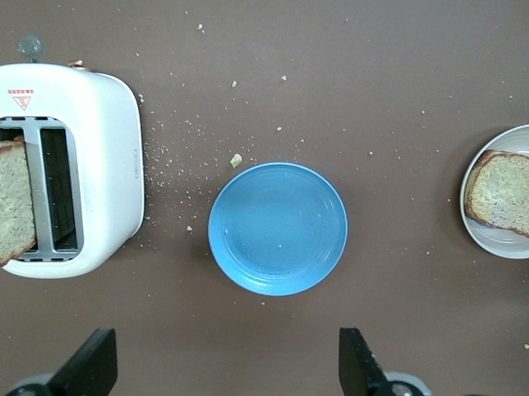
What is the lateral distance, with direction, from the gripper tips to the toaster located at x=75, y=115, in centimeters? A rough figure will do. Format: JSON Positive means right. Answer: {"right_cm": -16}
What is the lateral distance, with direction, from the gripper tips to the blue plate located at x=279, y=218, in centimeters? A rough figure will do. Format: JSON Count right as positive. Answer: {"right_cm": 5}
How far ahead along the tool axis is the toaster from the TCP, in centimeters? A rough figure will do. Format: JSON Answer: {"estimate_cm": 21}
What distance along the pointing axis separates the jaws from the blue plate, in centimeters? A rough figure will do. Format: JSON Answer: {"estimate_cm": 39}
